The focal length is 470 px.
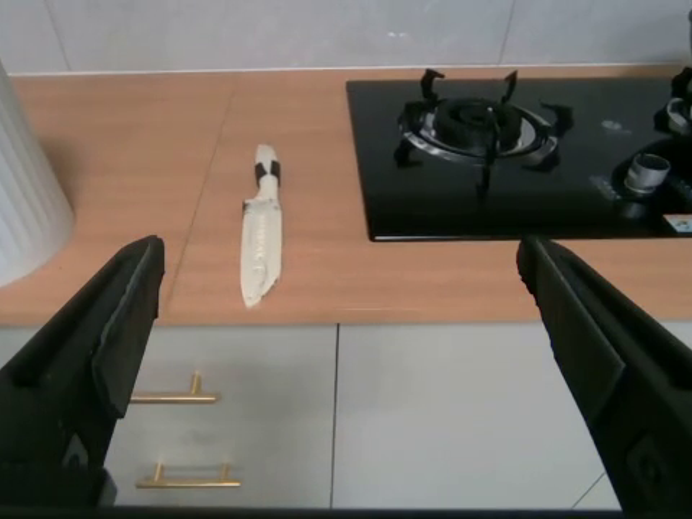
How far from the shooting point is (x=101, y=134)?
65.0 centimetres

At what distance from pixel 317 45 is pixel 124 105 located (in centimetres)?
34.9

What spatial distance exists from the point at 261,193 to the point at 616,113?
22.61 inches

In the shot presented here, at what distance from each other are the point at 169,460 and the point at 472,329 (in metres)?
0.49

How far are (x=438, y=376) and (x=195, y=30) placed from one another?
69.3cm

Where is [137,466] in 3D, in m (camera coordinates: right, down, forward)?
(-0.315, 0.312, 0.684)

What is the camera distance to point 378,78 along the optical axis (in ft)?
2.73

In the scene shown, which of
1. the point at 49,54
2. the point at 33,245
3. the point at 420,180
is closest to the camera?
the point at 33,245

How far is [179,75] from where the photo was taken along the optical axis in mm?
800

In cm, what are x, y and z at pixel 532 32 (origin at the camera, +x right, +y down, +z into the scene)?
(32.8, -40.3, 86.0)

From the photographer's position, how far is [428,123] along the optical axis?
26.91 inches

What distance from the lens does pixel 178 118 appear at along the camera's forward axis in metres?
0.69

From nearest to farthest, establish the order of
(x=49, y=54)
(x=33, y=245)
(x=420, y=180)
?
(x=33, y=245)
(x=420, y=180)
(x=49, y=54)

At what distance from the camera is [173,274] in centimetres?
45.1

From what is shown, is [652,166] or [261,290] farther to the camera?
[652,166]

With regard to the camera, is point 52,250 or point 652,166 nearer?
point 52,250

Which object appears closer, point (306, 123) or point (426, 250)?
point (426, 250)

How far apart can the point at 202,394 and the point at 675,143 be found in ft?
2.34

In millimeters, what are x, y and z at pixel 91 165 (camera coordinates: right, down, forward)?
(-335, -124, 592)

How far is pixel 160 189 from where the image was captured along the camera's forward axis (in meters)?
0.56

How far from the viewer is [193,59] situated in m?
0.83

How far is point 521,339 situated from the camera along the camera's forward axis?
49.1 centimetres

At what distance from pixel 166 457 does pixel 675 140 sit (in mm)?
854
